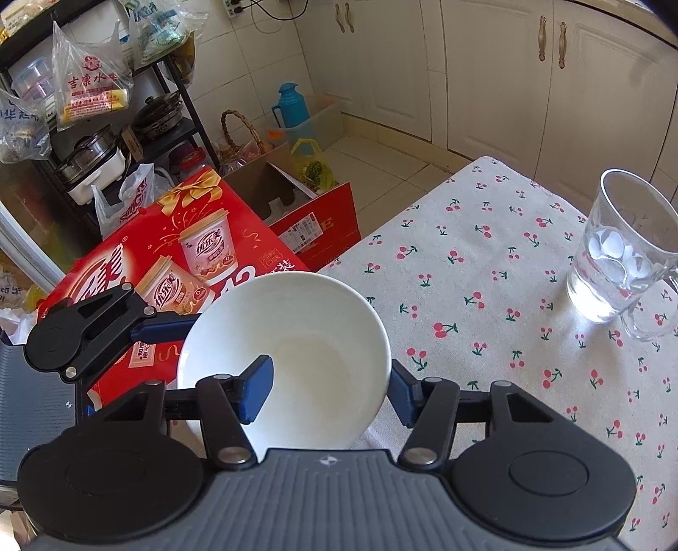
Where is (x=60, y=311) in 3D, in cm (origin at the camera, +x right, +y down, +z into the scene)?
(-16.5, 1.3, 14.2)

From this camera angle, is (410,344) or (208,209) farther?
(208,209)

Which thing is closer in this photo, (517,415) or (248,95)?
(517,415)

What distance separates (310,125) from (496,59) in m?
0.879

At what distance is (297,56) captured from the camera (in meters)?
1.291

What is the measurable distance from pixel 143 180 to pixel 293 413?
88.0 centimetres

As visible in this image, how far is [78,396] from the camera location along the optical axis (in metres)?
0.116

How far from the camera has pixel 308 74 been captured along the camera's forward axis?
139.5 centimetres

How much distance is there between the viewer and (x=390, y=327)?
220 millimetres

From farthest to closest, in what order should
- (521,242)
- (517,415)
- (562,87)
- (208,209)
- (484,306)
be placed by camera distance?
(562,87)
(208,209)
(521,242)
(484,306)
(517,415)

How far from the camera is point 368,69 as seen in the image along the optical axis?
1.092m

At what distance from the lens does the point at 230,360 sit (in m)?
0.159

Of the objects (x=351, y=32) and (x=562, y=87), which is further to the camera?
(x=351, y=32)

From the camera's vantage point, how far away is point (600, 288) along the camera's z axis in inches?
6.29

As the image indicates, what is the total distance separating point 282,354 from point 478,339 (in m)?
0.133

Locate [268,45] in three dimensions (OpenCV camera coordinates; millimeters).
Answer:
(-293, -1187, 1163)

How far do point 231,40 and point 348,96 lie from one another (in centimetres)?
63.5

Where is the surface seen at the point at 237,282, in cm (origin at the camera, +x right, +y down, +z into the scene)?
(-9.2, -0.8, 31.0)

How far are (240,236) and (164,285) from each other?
10.8 cm

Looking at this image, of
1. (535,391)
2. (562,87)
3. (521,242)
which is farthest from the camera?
(562,87)

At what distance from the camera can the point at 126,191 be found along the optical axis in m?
0.708

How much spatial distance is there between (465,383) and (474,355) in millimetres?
21

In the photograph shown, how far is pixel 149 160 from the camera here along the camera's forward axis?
0.929 m
